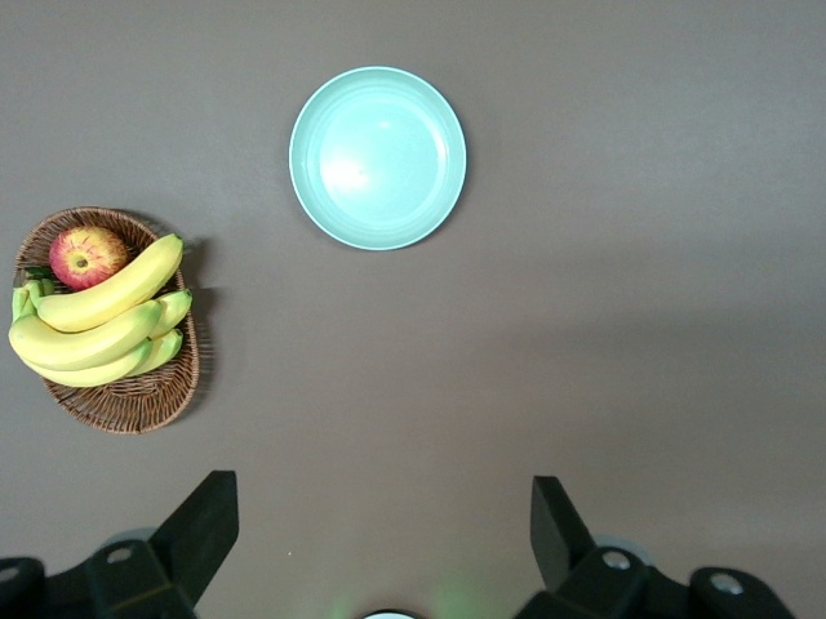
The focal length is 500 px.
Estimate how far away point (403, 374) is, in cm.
63.7
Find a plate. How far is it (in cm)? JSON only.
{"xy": [378, 157], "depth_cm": 57.7}
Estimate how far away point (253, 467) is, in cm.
66.9
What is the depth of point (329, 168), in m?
0.579
